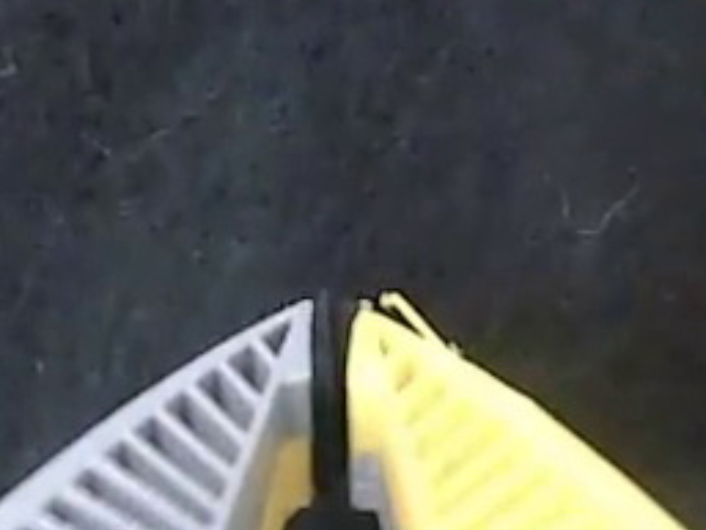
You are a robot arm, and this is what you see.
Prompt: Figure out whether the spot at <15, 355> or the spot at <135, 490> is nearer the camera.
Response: The spot at <135, 490>, I think.

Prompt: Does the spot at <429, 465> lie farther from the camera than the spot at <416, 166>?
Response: No

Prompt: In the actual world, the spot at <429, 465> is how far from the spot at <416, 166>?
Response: It's about 45 millimeters.

